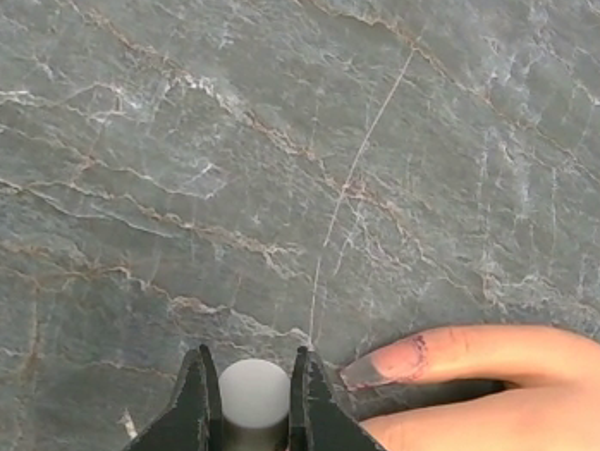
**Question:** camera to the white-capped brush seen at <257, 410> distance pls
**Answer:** Close to 12.2 cm.

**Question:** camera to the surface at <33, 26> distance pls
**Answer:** Close to 17.9 cm.

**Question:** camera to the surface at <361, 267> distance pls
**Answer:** Close to 21.2 cm.

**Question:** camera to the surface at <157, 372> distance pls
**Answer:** Close to 17.4 cm.

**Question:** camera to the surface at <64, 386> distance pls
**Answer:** Close to 16.2 cm.

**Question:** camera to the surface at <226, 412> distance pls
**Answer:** Close to 11.6 cm.

